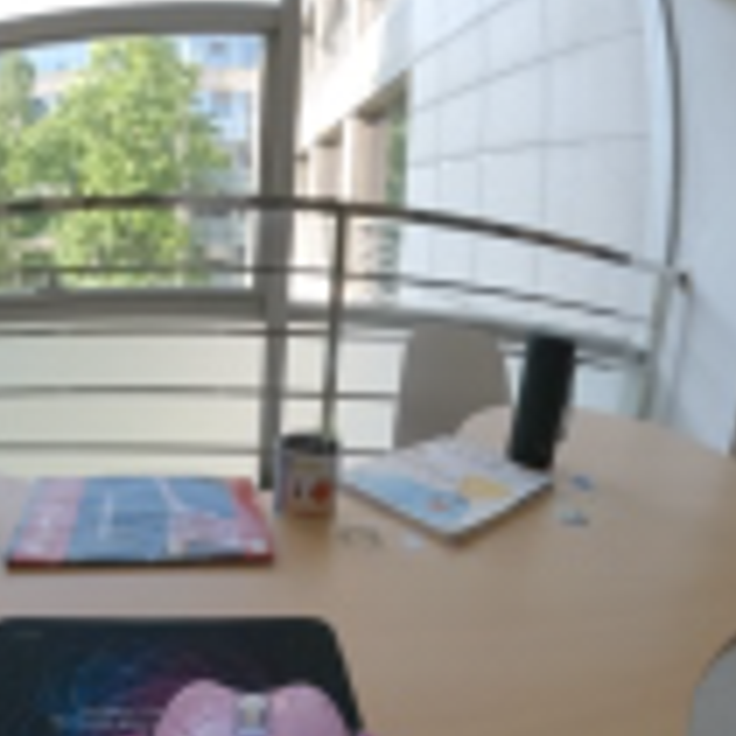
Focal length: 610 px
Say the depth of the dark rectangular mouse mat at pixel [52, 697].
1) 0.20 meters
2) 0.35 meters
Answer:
2) 0.35 meters
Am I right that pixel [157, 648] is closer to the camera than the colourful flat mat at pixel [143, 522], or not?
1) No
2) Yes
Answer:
2) Yes
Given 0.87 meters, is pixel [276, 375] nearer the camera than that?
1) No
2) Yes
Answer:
1) No
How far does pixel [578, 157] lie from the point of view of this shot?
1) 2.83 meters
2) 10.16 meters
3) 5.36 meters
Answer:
1) 2.83 meters
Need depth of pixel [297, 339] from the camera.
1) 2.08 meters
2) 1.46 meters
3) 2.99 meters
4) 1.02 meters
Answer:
1) 2.08 meters
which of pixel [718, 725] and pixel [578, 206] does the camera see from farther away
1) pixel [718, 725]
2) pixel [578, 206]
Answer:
2) pixel [578, 206]
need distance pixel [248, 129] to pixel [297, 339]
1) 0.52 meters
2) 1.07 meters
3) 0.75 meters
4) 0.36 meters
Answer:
3) 0.75 meters
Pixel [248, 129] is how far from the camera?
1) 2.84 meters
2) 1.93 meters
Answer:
2) 1.93 meters
